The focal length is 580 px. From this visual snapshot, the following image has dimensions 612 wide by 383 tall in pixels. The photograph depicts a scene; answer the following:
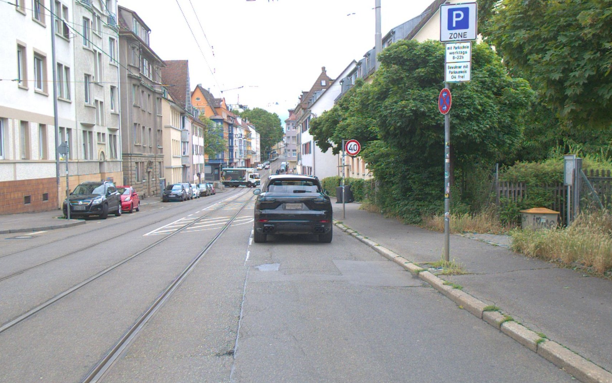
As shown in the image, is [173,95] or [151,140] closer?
[151,140]

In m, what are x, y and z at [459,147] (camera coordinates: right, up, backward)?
(4.42, 1.22, -16.72)

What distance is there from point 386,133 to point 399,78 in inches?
116

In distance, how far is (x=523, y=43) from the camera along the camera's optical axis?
7.56m

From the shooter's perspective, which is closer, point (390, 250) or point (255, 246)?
point (390, 250)

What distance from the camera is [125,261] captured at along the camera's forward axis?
11.5m

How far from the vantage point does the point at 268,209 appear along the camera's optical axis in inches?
540

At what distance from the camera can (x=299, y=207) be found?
13.6m

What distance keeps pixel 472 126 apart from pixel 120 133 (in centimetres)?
3467

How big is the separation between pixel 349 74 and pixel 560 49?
2058 inches

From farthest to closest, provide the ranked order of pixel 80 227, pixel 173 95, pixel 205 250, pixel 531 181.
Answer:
pixel 173 95
pixel 80 227
pixel 531 181
pixel 205 250

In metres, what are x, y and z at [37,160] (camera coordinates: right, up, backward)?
(-13.05, 1.44, -28.18)

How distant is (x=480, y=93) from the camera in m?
15.4

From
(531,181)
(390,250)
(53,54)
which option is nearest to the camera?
(390,250)

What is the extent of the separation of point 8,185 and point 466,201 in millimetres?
19272

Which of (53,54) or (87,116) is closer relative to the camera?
(53,54)

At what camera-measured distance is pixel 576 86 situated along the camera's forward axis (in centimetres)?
665

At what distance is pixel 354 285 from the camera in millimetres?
8639

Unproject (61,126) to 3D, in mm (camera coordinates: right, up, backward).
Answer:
(-13402, 3423, -31767)

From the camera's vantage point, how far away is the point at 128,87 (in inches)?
1931

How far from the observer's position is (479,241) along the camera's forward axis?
1306 centimetres

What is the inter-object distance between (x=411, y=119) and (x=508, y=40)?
838 centimetres

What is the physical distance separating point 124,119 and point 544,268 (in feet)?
146
